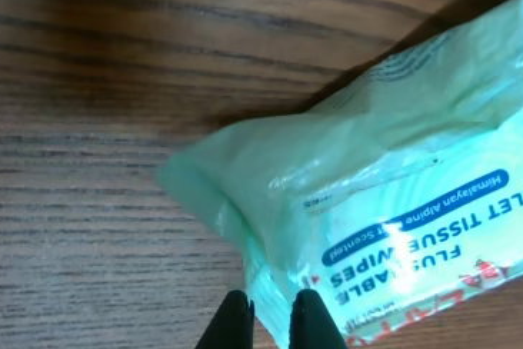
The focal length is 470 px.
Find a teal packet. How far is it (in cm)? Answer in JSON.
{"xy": [389, 199], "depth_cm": 10.7}
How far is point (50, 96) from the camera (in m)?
0.112
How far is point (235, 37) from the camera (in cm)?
11.9
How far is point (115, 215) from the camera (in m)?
0.127
